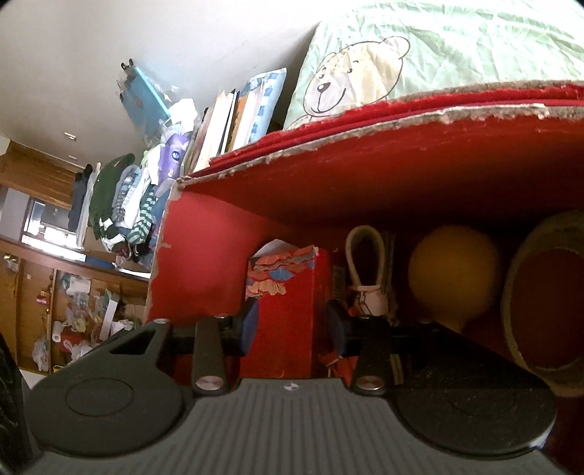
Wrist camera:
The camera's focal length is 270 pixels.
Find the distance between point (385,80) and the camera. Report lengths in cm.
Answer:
24.4 centimetres
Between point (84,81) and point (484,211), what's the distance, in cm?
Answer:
107.1 centimetres
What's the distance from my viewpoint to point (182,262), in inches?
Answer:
7.8 inches
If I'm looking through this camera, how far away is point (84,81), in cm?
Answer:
60.3 centimetres
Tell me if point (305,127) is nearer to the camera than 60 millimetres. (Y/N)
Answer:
N
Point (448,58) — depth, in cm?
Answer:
19.3 centimetres
